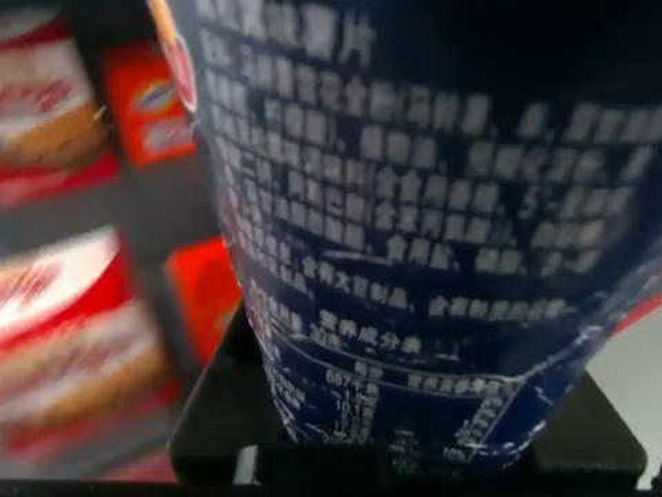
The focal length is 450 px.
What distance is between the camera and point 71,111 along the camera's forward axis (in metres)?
0.368

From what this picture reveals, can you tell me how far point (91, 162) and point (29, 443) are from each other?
0.768ft

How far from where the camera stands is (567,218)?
0.140 ft

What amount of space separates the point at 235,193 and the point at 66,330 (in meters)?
0.228

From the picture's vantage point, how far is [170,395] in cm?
33.5

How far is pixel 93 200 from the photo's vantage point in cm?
43.0

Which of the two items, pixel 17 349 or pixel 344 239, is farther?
pixel 17 349

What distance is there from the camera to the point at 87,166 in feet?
1.347

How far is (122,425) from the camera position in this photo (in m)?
0.322

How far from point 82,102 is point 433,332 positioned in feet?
1.299

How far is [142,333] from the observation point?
0.273 m

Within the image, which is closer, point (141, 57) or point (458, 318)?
point (458, 318)

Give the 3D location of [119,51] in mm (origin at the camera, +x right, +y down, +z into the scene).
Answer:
(-181, -168, 395)

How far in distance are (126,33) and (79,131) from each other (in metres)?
0.092

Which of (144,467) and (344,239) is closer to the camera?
(344,239)

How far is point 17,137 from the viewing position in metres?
0.357

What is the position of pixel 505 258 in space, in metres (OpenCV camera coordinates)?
(0.018, 0.001, 0.046)

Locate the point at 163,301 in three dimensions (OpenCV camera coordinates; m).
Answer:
(-0.102, 0.032, 0.279)

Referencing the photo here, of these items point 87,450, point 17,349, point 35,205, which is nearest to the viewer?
point 17,349

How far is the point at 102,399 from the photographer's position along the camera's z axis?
11.78 inches

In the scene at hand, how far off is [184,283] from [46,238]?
0.196 meters

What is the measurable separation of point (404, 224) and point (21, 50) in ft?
1.352

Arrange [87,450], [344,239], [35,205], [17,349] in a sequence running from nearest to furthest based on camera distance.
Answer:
[344,239]
[17,349]
[87,450]
[35,205]
